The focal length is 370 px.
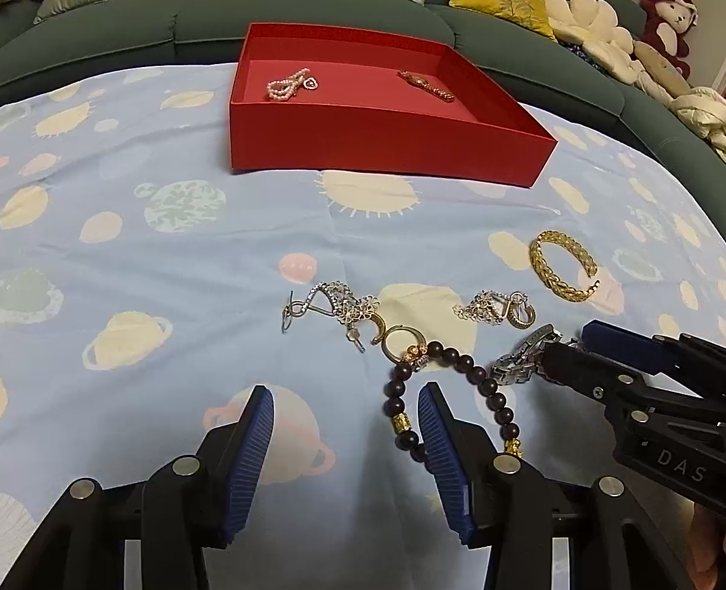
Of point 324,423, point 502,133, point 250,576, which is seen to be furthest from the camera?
point 502,133

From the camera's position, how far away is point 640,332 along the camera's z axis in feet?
0.689

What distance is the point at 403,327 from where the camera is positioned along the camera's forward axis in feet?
0.576

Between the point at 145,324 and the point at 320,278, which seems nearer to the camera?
the point at 145,324

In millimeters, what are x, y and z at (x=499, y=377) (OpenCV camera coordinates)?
(66, 39, 166)

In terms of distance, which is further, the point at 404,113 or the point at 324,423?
the point at 404,113

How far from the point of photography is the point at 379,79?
0.362 meters

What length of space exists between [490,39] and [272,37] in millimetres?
779

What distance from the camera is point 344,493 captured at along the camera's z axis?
12.5 cm

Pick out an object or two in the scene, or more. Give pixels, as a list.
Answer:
- bead bracelet (467, 368)

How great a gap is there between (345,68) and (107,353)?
381 mm

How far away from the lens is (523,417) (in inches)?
6.24

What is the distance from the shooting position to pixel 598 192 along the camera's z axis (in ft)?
1.047

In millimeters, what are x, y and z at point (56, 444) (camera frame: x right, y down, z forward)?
(-128, 63, 105)

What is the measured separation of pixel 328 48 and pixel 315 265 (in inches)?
12.60

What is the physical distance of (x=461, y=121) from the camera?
0.718 ft

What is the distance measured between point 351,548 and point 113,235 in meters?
0.201

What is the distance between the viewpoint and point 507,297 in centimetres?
19.8
